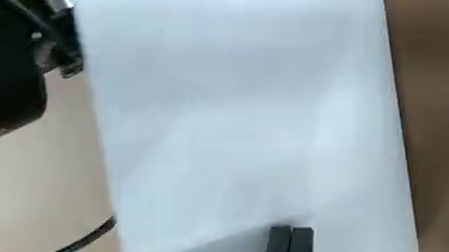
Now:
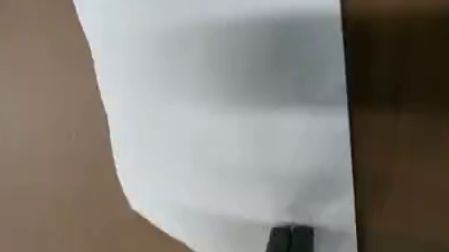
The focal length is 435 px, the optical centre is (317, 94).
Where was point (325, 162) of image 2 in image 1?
[386, 160]
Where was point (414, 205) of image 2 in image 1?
[447, 180]
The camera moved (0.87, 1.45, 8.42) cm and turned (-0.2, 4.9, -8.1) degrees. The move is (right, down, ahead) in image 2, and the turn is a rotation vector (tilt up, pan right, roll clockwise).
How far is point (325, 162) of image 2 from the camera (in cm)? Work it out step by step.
In image 1: (386, 160)
Lens distortion: small
Without the rotation = (386, 160) rotated by (0.2, -4.9, 8.1) degrees = (339, 164)
Shift in x = 339 − 325 = 14 px
Pixels from centre = 339 − 317 = 22 px
Depth = (focal length × move right − pixels from centre × move ahead) / shift = (435 × 0.87 − 22 × 8.42) / 14 = (378.45 − 185.24) / 14 = 193.21 / 14 = 13.8 cm
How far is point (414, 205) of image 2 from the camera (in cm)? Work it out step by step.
In image 1: (447, 180)
Lens distortion: small
Without the rotation = (447, 180) rotated by (0.2, -4.9, 8.1) degrees = (395, 191)
Shift in x = 395 − 414 = -19 px
Pixels from centre = 395 − 317 = 78 px
Depth = (focal length × move right − pixels from centre × move ahead) / shift = (435 × 0.87 − 78 × 8.42) / (-19) = (378.45 − 656.76) / (-19) = -278.31 / (-19) = 14.6 cm
